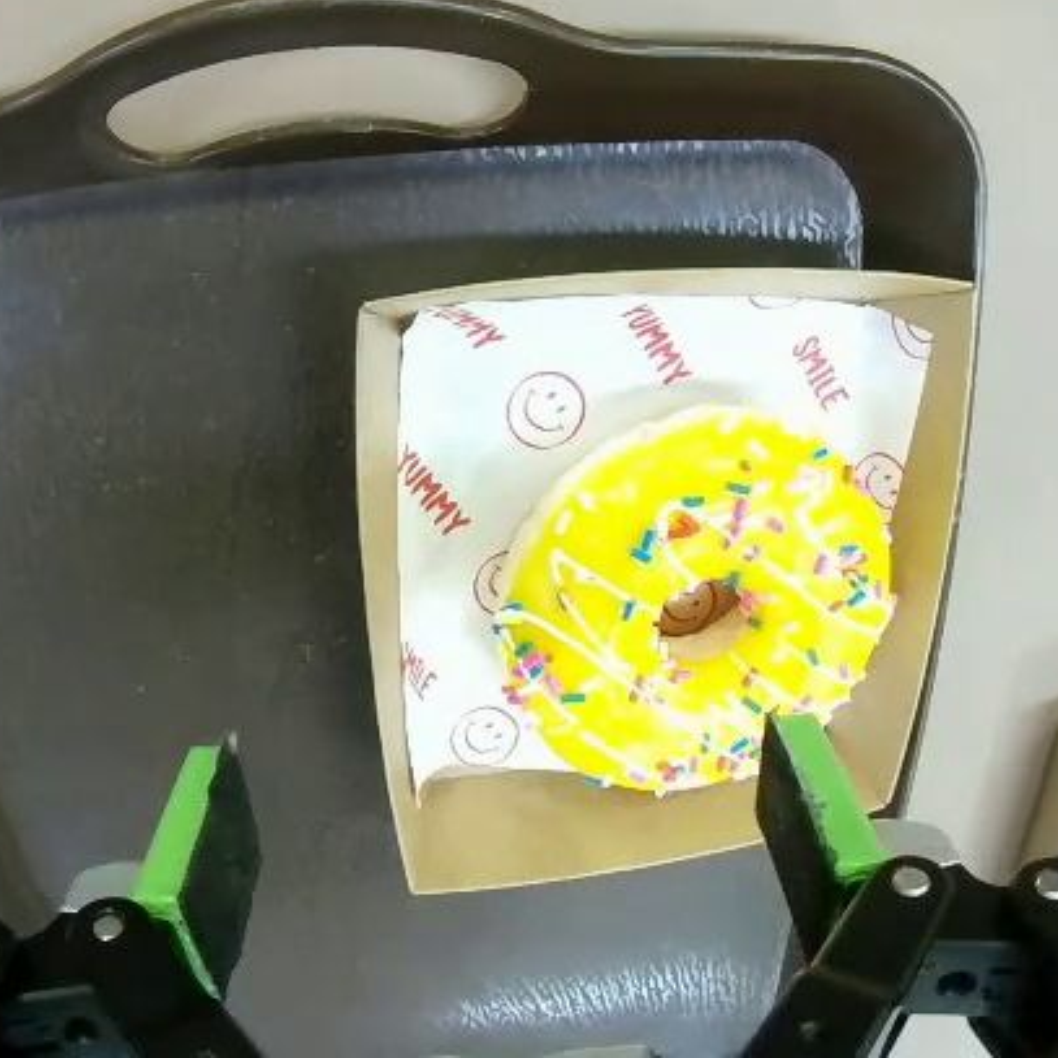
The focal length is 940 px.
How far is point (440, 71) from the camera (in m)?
0.192
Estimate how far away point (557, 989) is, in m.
0.289
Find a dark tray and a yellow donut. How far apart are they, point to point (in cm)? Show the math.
Dark tray: at (42, 370), depth ≈ 19.9 cm
Yellow donut: at (726, 497), depth ≈ 19.1 cm
Offset across the image ≈ 15.6 cm
Depth offset = 19.9 - 19.1 = 0.8 cm
Distance = √(offset across the image² + depth offset²) = √(15.6² + 0.8²) = 15.6 cm
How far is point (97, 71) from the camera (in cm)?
15.8
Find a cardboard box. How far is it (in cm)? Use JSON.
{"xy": [495, 830], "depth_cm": 22.8}
